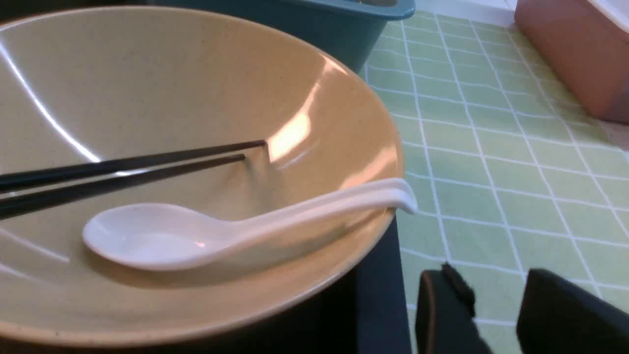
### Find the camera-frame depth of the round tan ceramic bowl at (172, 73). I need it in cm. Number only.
27.3

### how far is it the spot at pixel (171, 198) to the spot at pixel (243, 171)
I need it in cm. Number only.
4.5

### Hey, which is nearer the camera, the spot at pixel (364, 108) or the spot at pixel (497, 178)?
spot at pixel (364, 108)

